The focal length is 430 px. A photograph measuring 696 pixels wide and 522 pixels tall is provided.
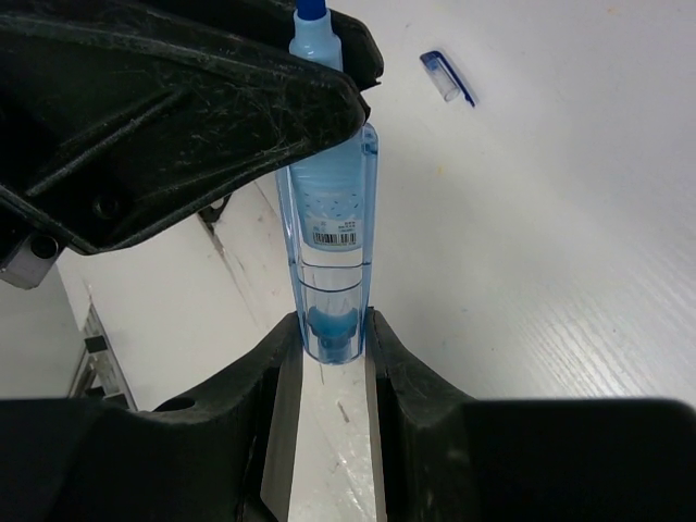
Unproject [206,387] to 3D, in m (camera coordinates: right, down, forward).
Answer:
(-0.028, 0.024, 0.084)

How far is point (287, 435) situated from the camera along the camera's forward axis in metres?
0.11

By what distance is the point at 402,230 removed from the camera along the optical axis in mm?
301

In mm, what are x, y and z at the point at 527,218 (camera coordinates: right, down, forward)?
(100, -26, 241)

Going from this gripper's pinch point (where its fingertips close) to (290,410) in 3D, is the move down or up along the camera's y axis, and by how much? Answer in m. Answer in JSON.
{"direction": "down", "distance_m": 0.019}

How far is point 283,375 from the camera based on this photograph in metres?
0.10

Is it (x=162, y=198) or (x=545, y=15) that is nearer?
(x=162, y=198)

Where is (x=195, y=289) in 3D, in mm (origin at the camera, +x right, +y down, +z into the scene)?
(-187, 31, 518)

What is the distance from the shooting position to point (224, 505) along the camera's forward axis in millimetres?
63

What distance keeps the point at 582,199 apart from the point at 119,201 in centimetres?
21.1

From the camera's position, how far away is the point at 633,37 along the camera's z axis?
0.20m

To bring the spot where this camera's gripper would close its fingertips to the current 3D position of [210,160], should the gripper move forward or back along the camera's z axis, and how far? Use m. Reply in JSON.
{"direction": "back", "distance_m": 0.048}

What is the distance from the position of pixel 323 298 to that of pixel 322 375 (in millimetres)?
256

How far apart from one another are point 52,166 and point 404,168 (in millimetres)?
224

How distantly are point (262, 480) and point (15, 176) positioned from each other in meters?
0.09

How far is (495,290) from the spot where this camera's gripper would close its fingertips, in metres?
0.14

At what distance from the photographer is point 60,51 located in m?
0.08

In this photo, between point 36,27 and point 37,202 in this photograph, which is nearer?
point 36,27

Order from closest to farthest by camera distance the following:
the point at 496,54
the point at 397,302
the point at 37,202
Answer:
the point at 37,202 → the point at 496,54 → the point at 397,302

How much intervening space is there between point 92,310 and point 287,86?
818 mm

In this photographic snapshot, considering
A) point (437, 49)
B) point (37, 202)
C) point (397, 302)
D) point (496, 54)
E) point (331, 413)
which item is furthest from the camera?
point (331, 413)

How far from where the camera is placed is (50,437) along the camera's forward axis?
0.03m

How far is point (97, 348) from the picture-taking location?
27.91 inches

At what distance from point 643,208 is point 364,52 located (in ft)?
0.57

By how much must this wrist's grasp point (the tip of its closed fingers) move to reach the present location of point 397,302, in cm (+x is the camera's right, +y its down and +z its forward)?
(3.9, 0.9, 16.2)

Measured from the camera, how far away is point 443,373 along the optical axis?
0.29 m

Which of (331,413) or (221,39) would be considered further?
(331,413)
